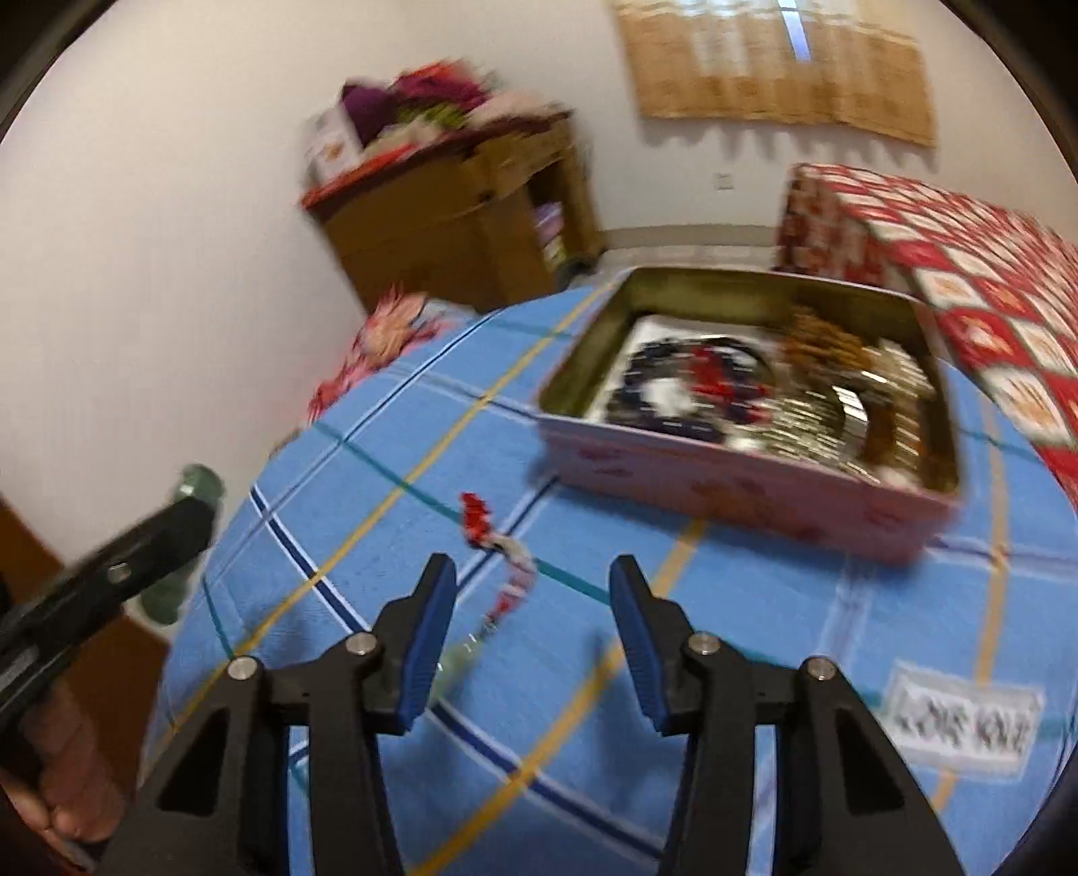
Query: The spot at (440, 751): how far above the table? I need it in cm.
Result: 0.0 cm
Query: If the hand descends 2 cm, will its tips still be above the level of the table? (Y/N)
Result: Y
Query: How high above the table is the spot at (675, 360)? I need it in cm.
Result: 1.9 cm
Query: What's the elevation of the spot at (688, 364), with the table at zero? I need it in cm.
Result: 2.0 cm
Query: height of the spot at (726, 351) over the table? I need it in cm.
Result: 2.1 cm
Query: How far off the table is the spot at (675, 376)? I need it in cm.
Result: 1.5 cm
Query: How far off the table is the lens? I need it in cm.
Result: 15.8 cm
